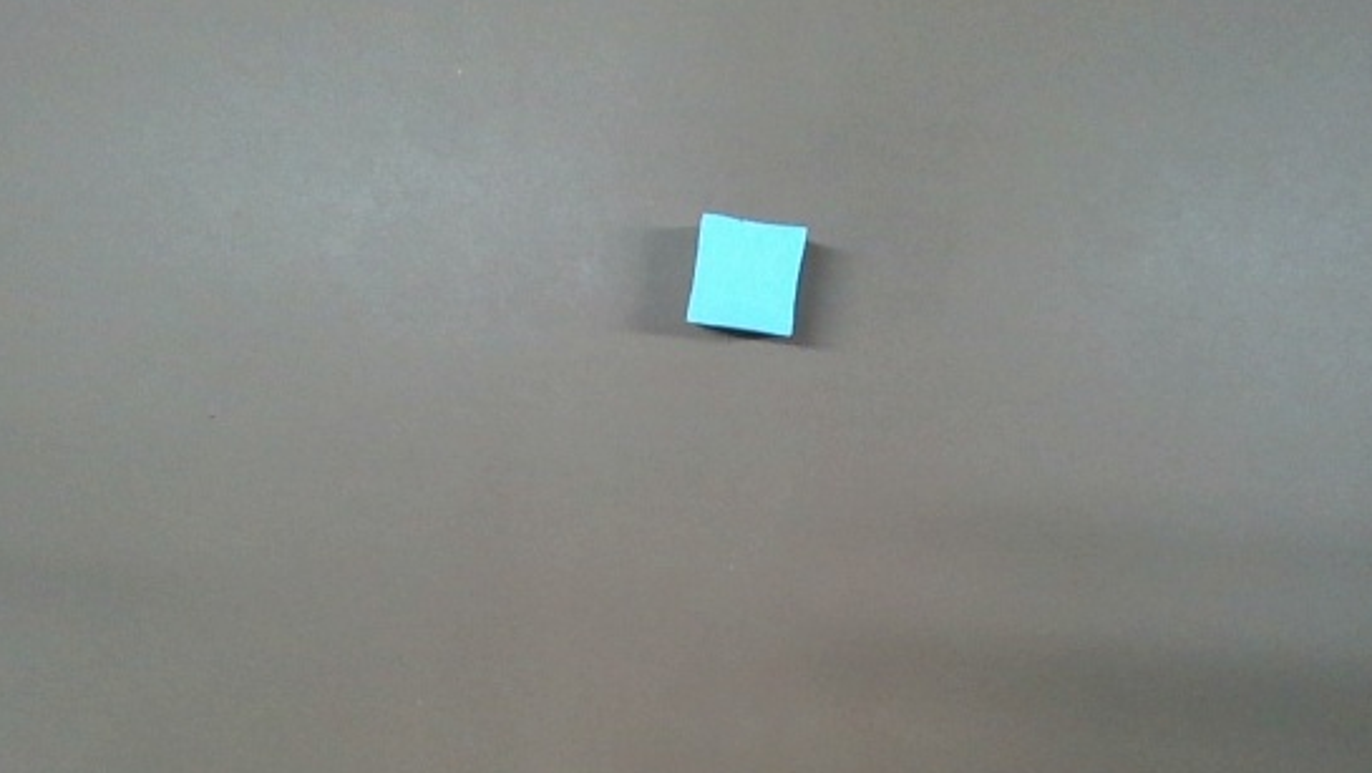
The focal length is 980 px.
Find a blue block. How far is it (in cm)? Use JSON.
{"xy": [751, 263], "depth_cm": 53.7}
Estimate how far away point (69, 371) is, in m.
0.634
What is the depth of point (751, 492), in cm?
62.1
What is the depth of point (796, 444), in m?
0.614
